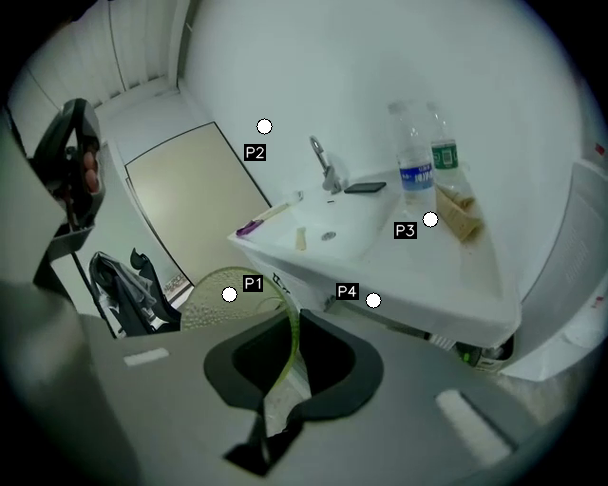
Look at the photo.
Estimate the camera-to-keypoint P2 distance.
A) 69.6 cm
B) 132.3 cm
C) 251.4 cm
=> A
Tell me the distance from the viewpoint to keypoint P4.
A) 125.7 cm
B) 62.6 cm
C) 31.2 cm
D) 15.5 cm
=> D
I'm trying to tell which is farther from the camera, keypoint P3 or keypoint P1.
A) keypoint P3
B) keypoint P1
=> A
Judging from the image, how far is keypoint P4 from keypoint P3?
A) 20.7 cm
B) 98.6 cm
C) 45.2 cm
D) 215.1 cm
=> A
